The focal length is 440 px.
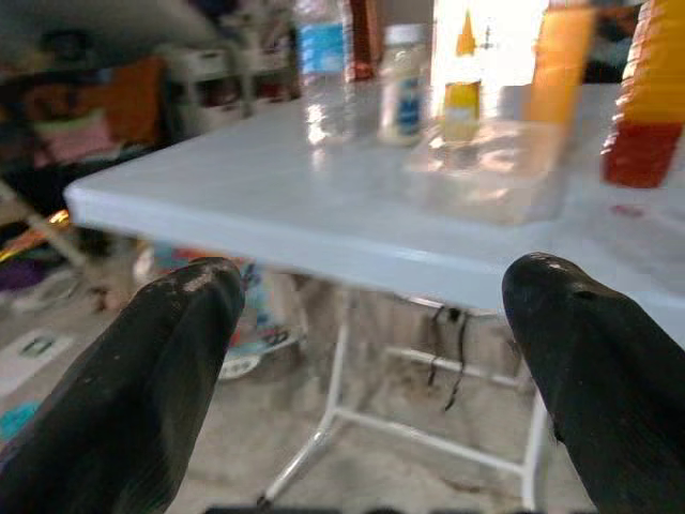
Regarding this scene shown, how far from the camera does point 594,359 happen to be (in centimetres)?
6.9

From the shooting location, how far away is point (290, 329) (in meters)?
1.00

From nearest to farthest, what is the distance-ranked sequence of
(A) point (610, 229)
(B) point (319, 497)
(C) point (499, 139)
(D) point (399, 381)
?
(A) point (610, 229) → (C) point (499, 139) → (B) point (319, 497) → (D) point (399, 381)

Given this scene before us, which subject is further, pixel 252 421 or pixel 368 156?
pixel 252 421

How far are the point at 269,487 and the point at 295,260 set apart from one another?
0.65 meters

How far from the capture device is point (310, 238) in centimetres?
37.6

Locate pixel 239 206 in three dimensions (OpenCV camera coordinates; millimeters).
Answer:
(-104, -48, 427)

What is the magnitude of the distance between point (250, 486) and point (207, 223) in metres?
0.68

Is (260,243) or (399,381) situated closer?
(260,243)

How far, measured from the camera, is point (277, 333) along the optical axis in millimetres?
997

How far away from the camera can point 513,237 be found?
348mm

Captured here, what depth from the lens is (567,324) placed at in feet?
0.25

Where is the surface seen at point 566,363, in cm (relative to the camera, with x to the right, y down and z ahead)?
(3.8, 1.9, 7.6)

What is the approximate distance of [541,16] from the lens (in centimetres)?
45.0

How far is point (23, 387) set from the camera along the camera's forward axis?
1.16 metres

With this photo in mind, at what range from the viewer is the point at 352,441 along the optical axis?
3.145 feet

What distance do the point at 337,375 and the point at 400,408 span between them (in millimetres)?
245

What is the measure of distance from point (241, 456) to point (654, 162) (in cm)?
90.9

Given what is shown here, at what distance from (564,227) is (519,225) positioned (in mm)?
35

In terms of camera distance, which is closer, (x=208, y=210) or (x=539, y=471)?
(x=208, y=210)

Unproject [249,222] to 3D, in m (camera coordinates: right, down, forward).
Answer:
(-0.088, -0.030, 0.401)

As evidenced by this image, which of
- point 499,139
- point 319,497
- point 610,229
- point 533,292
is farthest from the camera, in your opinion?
point 319,497

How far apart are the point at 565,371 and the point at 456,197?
1.027ft
